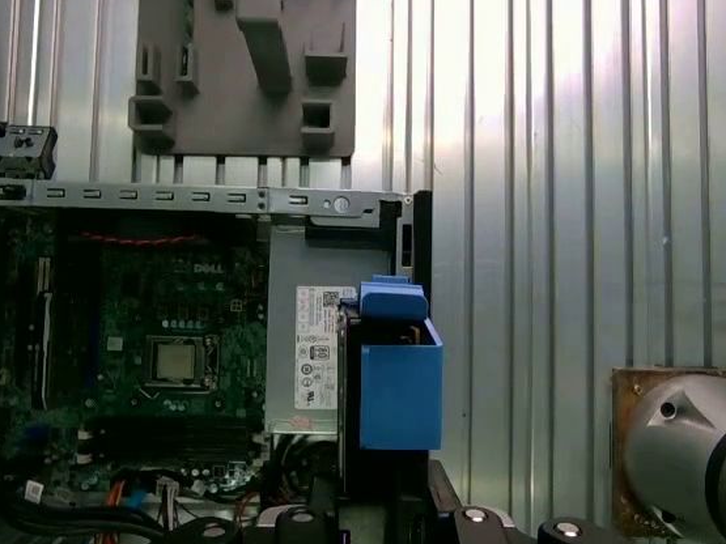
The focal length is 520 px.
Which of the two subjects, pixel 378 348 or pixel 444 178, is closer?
pixel 378 348

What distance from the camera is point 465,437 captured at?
0.491 m

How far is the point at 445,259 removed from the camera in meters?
0.497

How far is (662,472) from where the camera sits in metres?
0.447

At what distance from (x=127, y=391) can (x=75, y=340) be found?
6.8 centimetres

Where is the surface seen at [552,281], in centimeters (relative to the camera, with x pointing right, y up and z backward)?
(18.3, -0.9, -50.4)

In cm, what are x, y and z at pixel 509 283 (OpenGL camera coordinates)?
(14.1, -1.1, -50.1)

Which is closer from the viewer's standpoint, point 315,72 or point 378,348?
point 378,348

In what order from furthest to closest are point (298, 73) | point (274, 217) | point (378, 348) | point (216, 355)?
point (298, 73) > point (216, 355) > point (274, 217) > point (378, 348)

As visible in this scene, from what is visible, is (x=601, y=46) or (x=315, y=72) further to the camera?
(x=601, y=46)

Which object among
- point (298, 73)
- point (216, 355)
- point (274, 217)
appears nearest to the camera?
point (274, 217)

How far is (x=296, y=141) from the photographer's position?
0.487 meters

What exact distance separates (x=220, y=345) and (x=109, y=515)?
0.155 meters

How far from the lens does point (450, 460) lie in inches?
19.27

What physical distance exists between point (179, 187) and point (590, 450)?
440mm

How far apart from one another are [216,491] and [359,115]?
1.206 feet

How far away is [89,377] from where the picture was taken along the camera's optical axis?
443 mm

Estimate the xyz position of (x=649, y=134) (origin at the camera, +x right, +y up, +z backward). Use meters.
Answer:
(0.286, 0.138, -0.517)

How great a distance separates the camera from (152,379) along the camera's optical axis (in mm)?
452

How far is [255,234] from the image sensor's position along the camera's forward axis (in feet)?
1.411

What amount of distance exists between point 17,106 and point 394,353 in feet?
1.688

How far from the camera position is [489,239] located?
19.74 inches

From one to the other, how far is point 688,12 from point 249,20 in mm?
456
